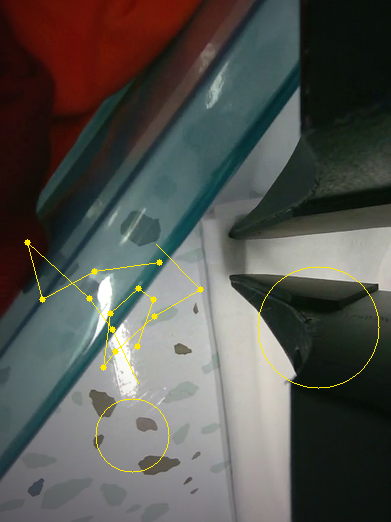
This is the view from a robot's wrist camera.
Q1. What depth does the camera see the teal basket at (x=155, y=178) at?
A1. 5.2 centimeters or so.

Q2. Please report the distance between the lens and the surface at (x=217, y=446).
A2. About 19.5 centimeters.

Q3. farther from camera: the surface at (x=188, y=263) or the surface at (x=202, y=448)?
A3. Probably the surface at (x=202, y=448).

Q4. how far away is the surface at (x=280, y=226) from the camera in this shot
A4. Looks like 10.4 centimeters.

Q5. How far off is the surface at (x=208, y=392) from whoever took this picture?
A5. Close to 18.0 centimeters.

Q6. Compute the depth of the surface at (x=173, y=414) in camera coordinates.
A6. That's 17.7 centimeters.

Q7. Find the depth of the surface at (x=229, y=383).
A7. Its depth is about 18.2 centimeters.

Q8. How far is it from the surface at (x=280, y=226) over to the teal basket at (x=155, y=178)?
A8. About 6.2 centimeters apart.

